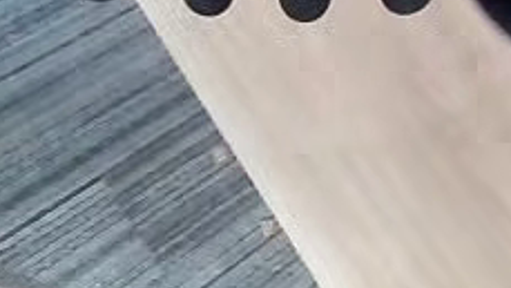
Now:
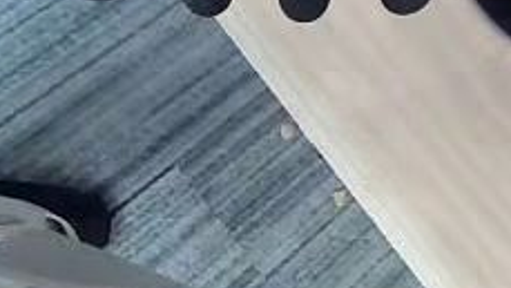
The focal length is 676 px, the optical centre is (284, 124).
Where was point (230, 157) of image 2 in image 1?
[160, 176]
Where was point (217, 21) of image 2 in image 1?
[159, 36]
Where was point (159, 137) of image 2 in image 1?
[88, 148]
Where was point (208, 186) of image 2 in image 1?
[133, 203]
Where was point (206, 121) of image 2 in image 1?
[138, 137]
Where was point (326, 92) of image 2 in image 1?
[261, 119]
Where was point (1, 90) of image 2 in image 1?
out of view
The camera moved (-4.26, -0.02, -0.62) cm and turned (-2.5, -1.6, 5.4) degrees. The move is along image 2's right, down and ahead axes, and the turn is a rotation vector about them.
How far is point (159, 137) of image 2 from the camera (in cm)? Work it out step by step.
In image 1: (88, 148)
Lens distortion: small
Without the rotation = (88, 148) rotated by (2.5, 1.6, -5.4) degrees = (110, 136)
Shift in x = 110 - 159 = -49 px
Pixels from centre = 110 - 284 = -174 px
Depth = (focal length * move right - pixels from centre * move ahead) / shift = (676 * (-4.26) - (-174) * (-0.62)) / (-49) = (-2879.76 - 107.88) / (-49) = -2987.64 / (-49) = 61.0 cm
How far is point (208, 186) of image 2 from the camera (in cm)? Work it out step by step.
In image 1: (133, 203)
Lens distortion: small
Without the rotation = (133, 203) rotated by (2.5, 1.6, -5.4) degrees = (160, 186)
Shift in x = 160 - 208 = -48 px
Pixels from centre = 160 - 284 = -124 px
Depth = (focal length * move right - pixels from centre * move ahead) / shift = (676 * (-4.26) - (-124) * (-0.62)) / (-48) = (-2879.76 - 76.88) / (-48) = -2956.64 / (-48) = 61.6 cm
